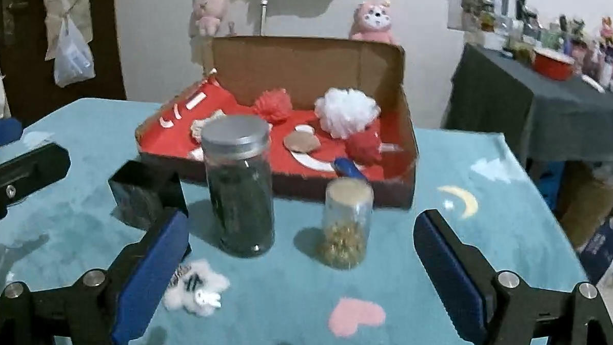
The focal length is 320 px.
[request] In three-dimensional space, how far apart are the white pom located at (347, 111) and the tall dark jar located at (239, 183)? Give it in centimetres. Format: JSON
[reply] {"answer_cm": 27.0}
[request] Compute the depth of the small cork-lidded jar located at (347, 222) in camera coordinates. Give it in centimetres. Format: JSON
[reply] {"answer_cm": 24.9}
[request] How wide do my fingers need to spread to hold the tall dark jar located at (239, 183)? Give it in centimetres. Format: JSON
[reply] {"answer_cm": 5.4}
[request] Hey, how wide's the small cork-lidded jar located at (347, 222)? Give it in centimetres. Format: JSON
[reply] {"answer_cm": 4.2}
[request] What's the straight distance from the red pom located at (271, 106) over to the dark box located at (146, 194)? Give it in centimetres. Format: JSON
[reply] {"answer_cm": 27.8}
